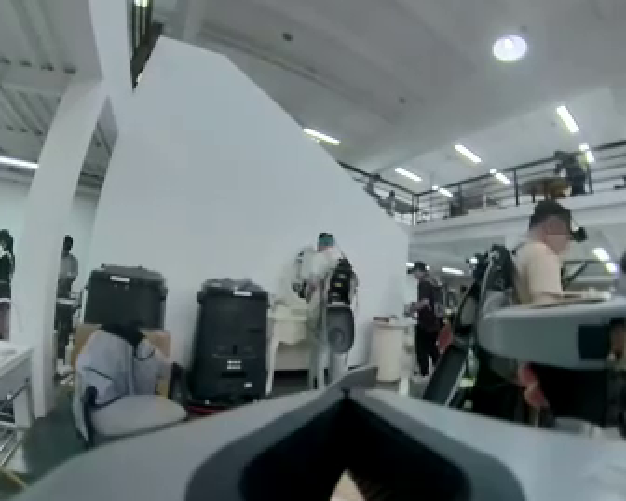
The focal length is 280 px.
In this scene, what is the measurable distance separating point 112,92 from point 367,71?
578.3 cm

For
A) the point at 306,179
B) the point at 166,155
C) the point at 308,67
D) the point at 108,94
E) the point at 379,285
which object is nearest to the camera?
the point at 108,94

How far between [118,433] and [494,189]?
285.98 inches

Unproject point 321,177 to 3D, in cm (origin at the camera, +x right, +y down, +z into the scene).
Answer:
(10.5, -97.4, 368.4)

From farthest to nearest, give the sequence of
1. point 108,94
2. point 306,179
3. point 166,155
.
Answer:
point 306,179
point 166,155
point 108,94

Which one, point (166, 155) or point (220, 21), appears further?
point (220, 21)

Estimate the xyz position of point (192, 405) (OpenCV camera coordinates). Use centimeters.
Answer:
(-96.6, 121.3, 198.5)

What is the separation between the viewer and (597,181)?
3.222 m

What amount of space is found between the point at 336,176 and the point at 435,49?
4049 millimetres

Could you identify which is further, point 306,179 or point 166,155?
point 306,179

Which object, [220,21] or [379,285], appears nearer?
[379,285]

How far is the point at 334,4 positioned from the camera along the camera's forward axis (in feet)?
14.550

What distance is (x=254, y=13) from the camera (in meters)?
4.866

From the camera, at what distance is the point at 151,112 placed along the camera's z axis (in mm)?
2660

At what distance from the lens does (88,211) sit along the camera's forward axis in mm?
4355

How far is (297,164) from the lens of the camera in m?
3.510

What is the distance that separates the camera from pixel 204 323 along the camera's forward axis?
2.122 meters

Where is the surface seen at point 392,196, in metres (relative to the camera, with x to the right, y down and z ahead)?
(1.948, -1.352, 6.698)

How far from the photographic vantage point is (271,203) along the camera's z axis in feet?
10.809

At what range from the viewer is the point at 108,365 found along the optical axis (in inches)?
49.04

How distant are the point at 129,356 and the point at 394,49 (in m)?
6.818

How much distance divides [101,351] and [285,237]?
236.6cm

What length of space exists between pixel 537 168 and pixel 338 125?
564.4cm
